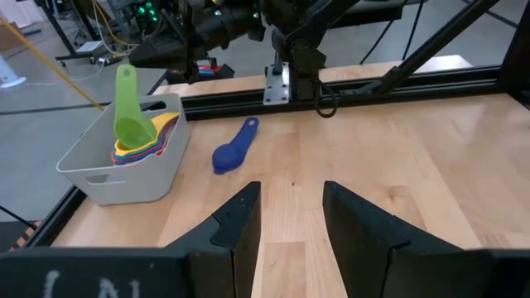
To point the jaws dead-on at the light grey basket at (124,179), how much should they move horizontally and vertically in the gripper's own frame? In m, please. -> Shift 0.203 meters left and 0.102 meters down.
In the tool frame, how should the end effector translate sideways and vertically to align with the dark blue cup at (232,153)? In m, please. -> You'd move 0.067 meters left and 0.094 meters down.
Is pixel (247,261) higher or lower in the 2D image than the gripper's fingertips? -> In the 2D image, pixel (247,261) appears lower than the gripper's fingertips.
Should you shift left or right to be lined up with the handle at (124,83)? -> Pretty sure it's left.
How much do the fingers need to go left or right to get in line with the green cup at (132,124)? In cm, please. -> It comes to 19.9 centimeters left.
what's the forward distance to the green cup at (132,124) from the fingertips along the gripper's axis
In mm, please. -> It's 266 millimeters.
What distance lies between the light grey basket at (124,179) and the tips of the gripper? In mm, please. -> 321 millimeters, roughly.
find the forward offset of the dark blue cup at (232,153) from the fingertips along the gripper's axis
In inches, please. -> Around 12.0 inches to go.
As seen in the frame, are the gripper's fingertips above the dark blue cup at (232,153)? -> No.
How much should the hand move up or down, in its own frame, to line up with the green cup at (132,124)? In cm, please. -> Move the gripper 3.6 centimeters down.
